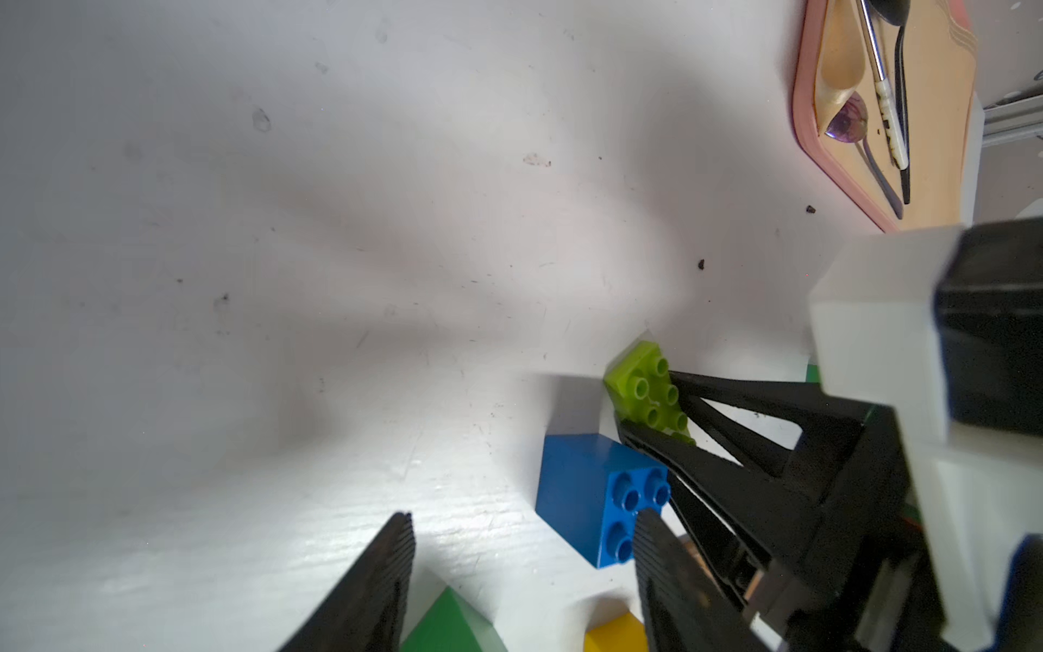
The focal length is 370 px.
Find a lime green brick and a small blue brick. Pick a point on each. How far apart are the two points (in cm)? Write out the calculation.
Lime green brick: at (642, 395), depth ≈ 16.6 cm
Small blue brick: at (603, 481), depth ≈ 12.8 cm
Difference in the image plane ≈ 3.4 cm
Depth difference = 16.6 − 12.8 = 3.8 cm
Distance = √(difference in the image plane² + depth difference²) = √(3.4² + 3.8²) = 5.1 cm
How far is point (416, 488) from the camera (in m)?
0.130
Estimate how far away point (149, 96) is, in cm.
9.0
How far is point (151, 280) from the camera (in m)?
0.092
